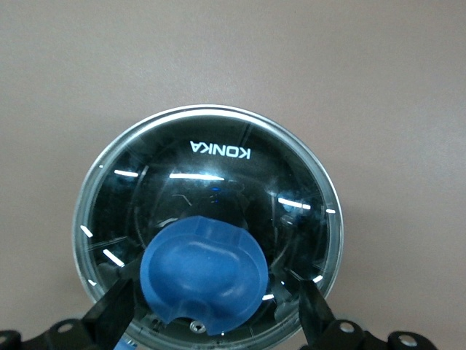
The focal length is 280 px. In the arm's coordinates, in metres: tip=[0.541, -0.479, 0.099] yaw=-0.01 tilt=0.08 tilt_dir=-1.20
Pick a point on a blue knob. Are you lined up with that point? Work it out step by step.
Blue knob: at (202, 281)
Going straight down, the gripper lands at: (217, 285)
Gap right in the image ≈ -0.005 m
Gap up in the image ≈ 0.021 m
Image right, in the arm's axes = (cos(yaw), sin(yaw)) = (cos(-0.01), sin(-0.01)) = (1.000, -0.010)
Image up, in the arm's axes = (-sin(yaw), cos(yaw)) = (0.010, 1.000)
Move = gap right × image right + gap up × image up = -0.005 × (1.000, -0.010) + 0.021 × (0.010, 1.000) = (-0.005, 0.021) m
Target = tip + move = (0.541, -0.479) + (-0.005, 0.021) = (0.536, -0.458) m
Distance to move = √((-0.005)² + 0.021²) = 0.022 m
Lined up (within 0.02 m)? 0.022 ≥ 0.02, so no
